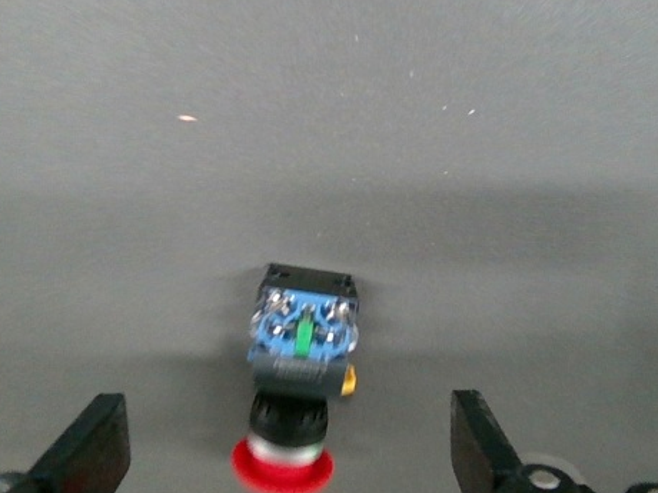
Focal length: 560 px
Give me the depth of the red-capped button seen at (x=293, y=377). Answer: The red-capped button seen at (x=293, y=377) sits about 7.4 inches away.
